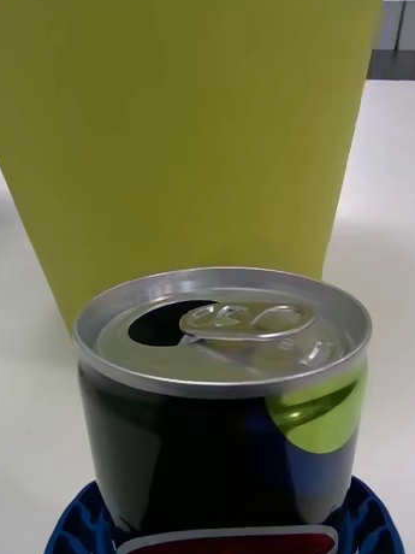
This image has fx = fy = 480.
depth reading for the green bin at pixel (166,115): 16 centimetres
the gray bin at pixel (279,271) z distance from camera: not in view
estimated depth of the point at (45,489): 18 centimetres
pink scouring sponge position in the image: not found
